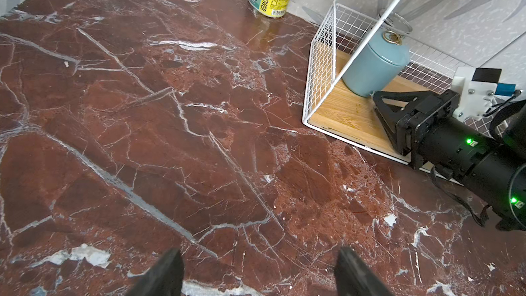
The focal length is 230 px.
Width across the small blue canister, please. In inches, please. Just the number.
2.5

